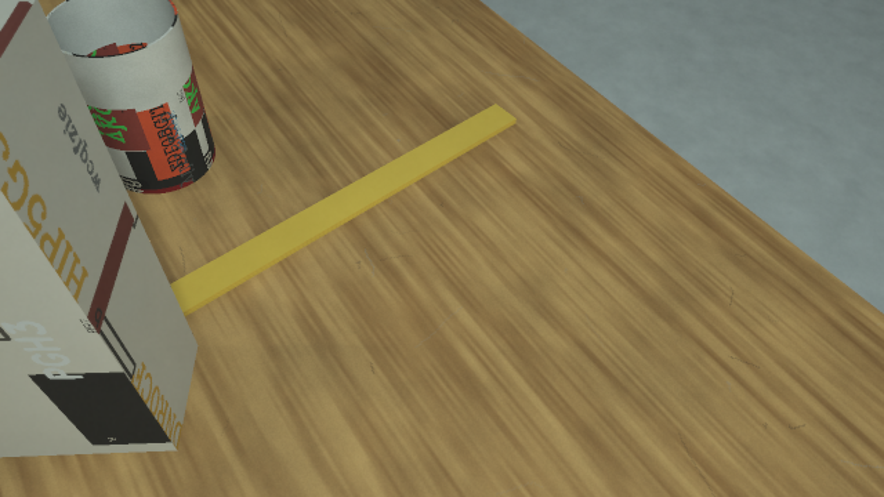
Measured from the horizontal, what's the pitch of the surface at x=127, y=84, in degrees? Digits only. 90
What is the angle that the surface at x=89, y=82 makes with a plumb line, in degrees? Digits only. 0
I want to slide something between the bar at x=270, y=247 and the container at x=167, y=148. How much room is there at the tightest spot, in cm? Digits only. 6
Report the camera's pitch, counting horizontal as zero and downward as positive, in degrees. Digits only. 51
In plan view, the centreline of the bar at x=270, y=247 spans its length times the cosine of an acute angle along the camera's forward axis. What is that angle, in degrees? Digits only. 44
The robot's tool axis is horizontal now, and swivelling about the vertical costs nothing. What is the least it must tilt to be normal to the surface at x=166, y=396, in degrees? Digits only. 0
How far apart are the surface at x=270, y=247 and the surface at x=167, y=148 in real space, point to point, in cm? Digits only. 7
